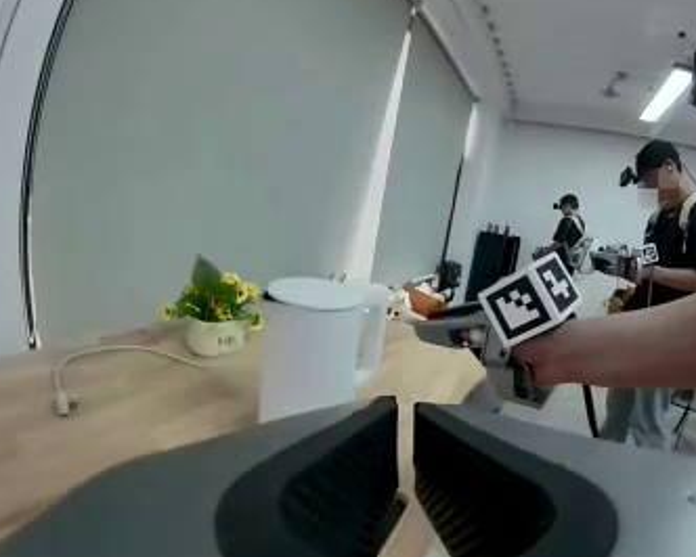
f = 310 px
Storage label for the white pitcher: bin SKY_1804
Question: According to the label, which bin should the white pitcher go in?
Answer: The white pitcher should go in bin SKY_1804.

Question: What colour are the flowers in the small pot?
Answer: Yellow.

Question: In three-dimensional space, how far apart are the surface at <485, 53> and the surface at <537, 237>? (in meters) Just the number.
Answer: 2.52

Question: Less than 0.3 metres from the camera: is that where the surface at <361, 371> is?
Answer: no

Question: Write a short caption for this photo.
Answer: A gripper points toward a wooden table by covered windows, with other people working in the room behind.

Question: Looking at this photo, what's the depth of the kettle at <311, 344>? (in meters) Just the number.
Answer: 0.41

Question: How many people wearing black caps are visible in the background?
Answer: There are two people wearing black caps.

